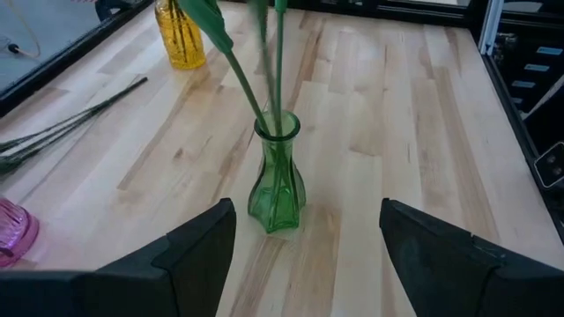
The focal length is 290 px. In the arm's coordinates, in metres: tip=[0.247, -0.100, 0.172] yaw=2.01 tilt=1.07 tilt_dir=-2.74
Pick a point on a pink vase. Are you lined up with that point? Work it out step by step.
Pink vase: pixel (18, 223)
Going straight down, the gripper lands: below the picture
Gap right in the picture ≈ -0.260 m
Gap up in the picture ≈ 0.078 m
Picture right, in the arm's axes = (cos(yaw), sin(yaw)) = (cos(2.01), sin(2.01)) = (-0.425, 0.905)
Picture up, in the arm's axes = (-sin(yaw), cos(yaw)) = (-0.905, -0.425)
Move = gap right · picture right + gap up · picture up = -0.260 · (-0.425, 0.905) + 0.078 · (-0.905, -0.425) = (0.040, -0.268) m
Goal = tip + move = (0.247, -0.100) + (0.040, -0.268) = (0.287, -0.368) m
Distance to move = √(0.040² + (-0.268)²) = 0.271 m
Lined up (within 0.02 m)? 0.271 ≥ 0.02, so no
